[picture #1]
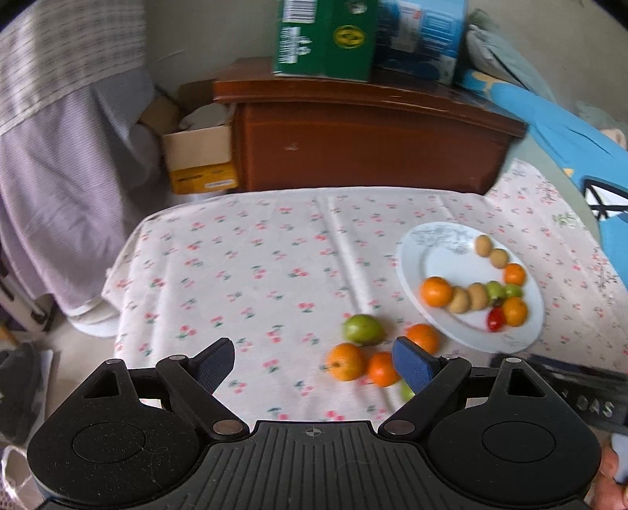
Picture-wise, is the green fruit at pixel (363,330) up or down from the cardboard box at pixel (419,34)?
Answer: Down
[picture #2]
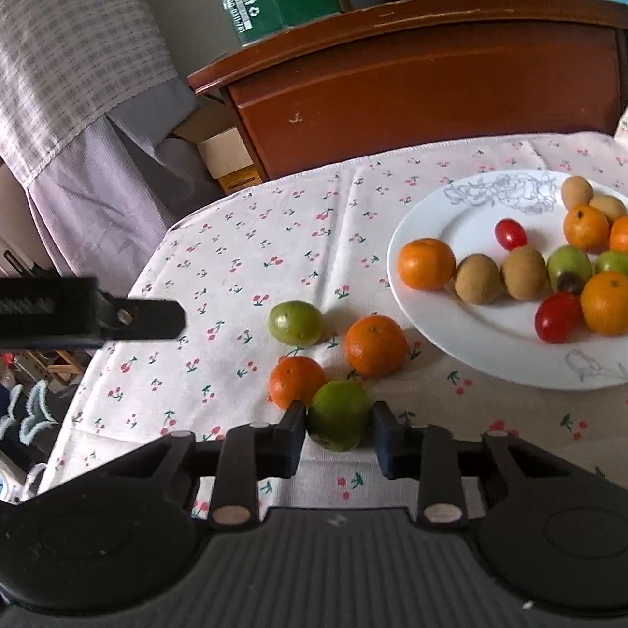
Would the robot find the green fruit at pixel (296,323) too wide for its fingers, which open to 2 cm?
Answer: Yes
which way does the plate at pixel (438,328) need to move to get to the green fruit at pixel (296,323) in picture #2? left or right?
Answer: Left
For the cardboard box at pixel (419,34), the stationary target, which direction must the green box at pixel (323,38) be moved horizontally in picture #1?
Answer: Right
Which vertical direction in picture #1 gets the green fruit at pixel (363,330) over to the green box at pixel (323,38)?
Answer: Up
